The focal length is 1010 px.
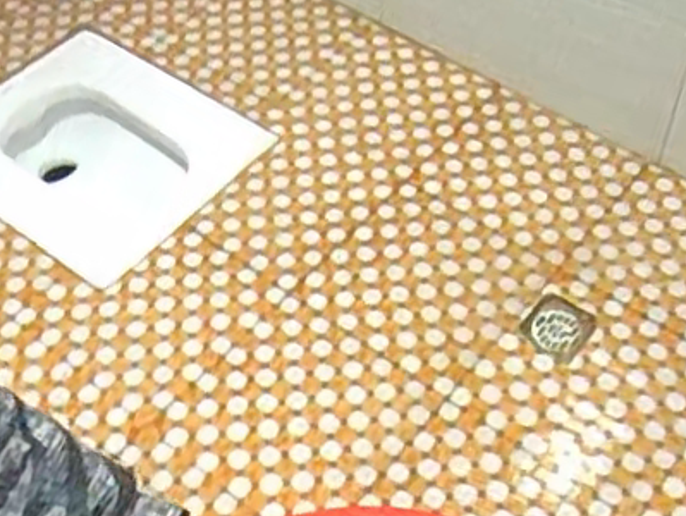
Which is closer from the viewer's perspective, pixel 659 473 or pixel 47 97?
pixel 659 473

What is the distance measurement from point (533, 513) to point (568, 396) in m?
0.19

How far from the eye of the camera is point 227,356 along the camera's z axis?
4.867 ft

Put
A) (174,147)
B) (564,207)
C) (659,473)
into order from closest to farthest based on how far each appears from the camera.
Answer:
1. (659,473)
2. (564,207)
3. (174,147)

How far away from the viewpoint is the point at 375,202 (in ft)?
5.51

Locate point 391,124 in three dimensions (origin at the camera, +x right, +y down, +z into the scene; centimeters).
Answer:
(8.5, -23.6, 178.4)

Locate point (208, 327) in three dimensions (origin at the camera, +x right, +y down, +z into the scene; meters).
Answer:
(-0.202, 0.105, 1.526)

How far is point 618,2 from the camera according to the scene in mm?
1579

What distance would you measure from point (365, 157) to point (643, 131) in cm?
48.4

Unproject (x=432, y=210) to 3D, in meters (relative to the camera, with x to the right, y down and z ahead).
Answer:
(0.147, -0.078, 1.661)

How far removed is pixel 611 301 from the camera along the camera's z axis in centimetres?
153.3

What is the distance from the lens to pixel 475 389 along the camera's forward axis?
1450 mm

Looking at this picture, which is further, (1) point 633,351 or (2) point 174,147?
(2) point 174,147

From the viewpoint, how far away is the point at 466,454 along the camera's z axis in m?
1.38

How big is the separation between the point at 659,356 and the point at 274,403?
22.04 inches

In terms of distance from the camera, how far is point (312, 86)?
72.56 inches

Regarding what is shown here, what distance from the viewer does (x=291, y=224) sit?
165.4cm

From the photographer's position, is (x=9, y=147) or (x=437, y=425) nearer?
(x=437, y=425)

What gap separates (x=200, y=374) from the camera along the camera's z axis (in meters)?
1.47

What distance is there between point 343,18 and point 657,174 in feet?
2.23

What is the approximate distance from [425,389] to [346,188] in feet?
1.33

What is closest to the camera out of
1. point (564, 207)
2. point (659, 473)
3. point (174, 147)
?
point (659, 473)

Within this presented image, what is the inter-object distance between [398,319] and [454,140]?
0.39 metres
